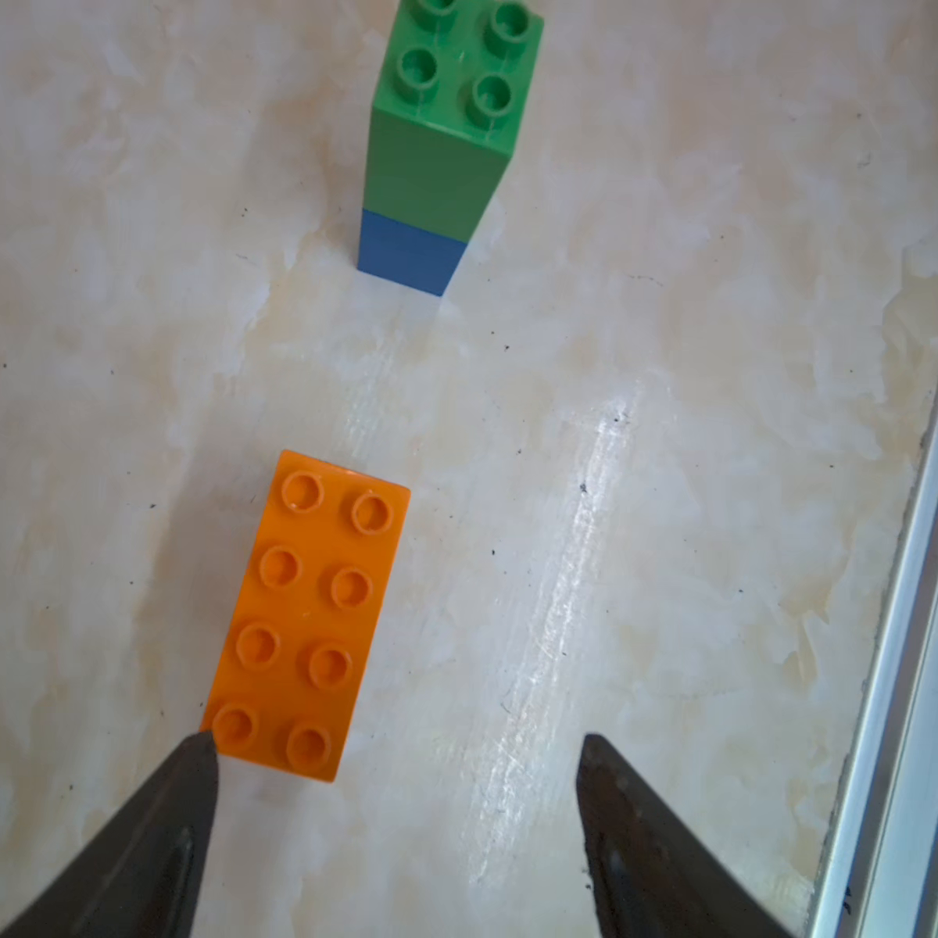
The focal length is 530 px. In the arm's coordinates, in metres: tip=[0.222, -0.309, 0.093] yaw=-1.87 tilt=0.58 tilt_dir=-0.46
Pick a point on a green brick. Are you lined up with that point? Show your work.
Green brick: at (461, 53)
Where the gripper would land: (371, 646)
Gap right in the picture ≈ 0.015 m
Gap up in the picture ≈ 0.132 m
Picture right, in the arm's axes = (cos(yaw), sin(yaw)) = (cos(-1.87), sin(-1.87)) = (-0.295, -0.956)
Picture up, in the arm's axes = (-sin(yaw), cos(yaw)) = (0.956, -0.295)
Move = gap right * picture right + gap up * picture up = 0.015 * (-0.295, -0.956) + 0.132 * (0.956, -0.295) = (0.122, -0.053) m
Goal = tip + move = (0.222, -0.309) + (0.122, -0.053) = (0.344, -0.362) m
Length of the move = sqrt(0.122^2 + (-0.053)^2) = 0.133 m
Lined up (within 0.02 m)? 0.133 >= 0.02, so no
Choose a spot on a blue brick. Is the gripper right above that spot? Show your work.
Blue brick: at (409, 255)
Where the gripper would land: (371, 646)
Gap right in the picture ≈ 0.010 m
Gap up in the picture ≈ 0.116 m
Picture right, in the arm's axes = (cos(yaw), sin(yaw)) = (cos(-1.87), sin(-1.87)) = (-0.295, -0.956)
Picture up, in the arm's axes = (-sin(yaw), cos(yaw)) = (0.956, -0.295)
Move = gap right * picture right + gap up * picture up = 0.010 * (-0.295, -0.956) + 0.116 * (0.956, -0.295) = (0.108, -0.044) m
Goal = tip + move = (0.222, -0.309) + (0.108, -0.044) = (0.330, -0.353) m
Length of the move = sqrt(0.108^2 + (-0.044)^2) = 0.117 m
Lined up (within 0.02 m)? 0.117 >= 0.02, so no
